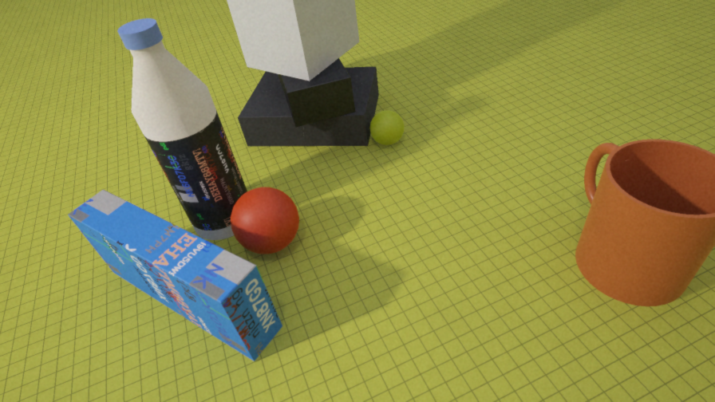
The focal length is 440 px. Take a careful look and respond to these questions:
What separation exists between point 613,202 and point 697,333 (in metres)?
0.126

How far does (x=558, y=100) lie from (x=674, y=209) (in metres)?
0.257

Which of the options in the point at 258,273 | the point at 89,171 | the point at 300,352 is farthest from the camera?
the point at 89,171

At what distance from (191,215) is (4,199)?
1.010 feet

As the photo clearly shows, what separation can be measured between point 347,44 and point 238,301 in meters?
0.361

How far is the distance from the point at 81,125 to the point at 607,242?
0.730 metres

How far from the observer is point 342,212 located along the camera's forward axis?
0.487 meters

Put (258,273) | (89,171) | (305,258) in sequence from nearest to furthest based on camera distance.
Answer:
(258,273) < (305,258) < (89,171)

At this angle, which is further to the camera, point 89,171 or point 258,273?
point 89,171

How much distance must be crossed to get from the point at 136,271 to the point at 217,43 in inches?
23.83

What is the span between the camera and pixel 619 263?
349 millimetres

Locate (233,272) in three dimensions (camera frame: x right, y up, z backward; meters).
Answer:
(-0.092, -0.053, -0.329)

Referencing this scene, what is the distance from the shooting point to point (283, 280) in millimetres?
428

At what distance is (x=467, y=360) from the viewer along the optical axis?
350 mm

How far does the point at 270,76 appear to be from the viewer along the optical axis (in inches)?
25.11

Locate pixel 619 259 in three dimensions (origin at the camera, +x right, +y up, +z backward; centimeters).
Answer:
(20.5, -4.6, -34.7)

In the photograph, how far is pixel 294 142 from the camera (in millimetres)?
582

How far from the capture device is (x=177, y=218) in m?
0.511

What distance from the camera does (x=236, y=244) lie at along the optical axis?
1.542 feet

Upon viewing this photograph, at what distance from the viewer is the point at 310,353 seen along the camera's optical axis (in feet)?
1.212

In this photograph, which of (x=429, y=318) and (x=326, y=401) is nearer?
(x=326, y=401)

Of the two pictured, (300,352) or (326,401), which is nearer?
(326,401)

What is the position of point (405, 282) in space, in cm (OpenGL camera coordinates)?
(4.4, -7.5, -41.0)
